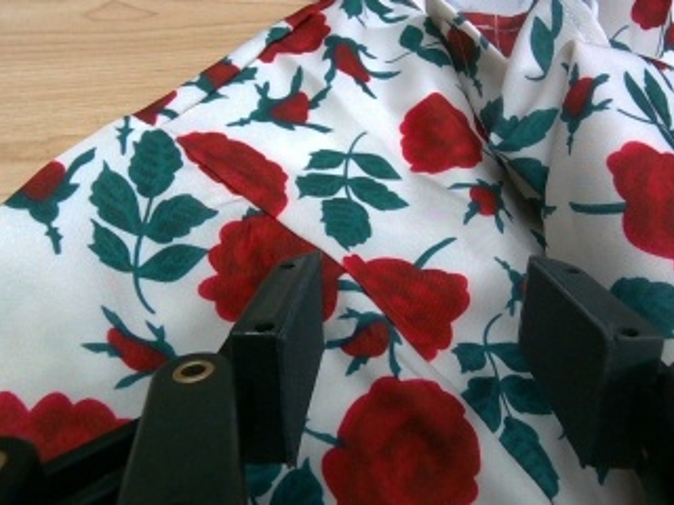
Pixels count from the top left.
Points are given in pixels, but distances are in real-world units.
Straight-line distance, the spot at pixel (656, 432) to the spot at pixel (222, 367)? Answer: 2.4 inches
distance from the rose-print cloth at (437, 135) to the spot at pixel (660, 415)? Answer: 4.3 inches
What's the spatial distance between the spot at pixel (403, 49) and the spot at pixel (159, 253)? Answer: 4.4 inches
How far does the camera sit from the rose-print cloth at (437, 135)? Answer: 5.8 inches
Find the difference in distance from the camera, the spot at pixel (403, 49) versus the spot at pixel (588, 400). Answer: 3.8 inches
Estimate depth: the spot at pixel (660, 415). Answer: 2.3 inches
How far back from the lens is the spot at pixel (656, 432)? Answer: 2.3 inches
